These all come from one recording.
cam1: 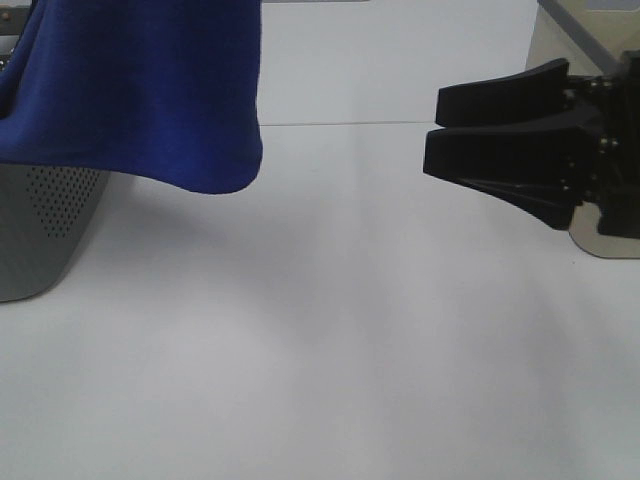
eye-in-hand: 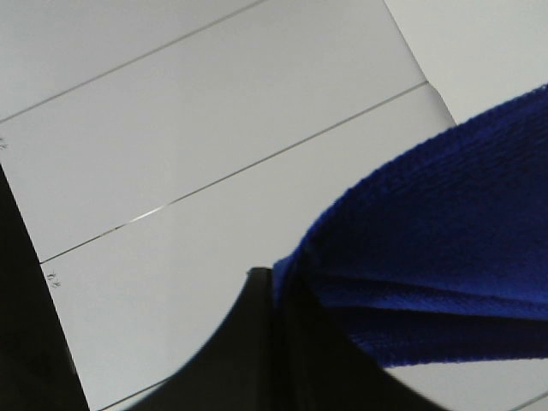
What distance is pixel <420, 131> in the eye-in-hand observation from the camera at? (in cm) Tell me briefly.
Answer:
Its depth is about 112.3 centimeters.
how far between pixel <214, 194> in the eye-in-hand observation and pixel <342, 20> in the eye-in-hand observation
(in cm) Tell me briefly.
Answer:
Estimated: 59.4 centimeters.
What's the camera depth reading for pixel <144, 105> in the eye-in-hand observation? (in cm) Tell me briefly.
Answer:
I'd estimate 114.4 centimeters.
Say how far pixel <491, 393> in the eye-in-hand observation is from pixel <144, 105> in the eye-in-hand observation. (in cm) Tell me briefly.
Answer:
110.4 centimeters or so.
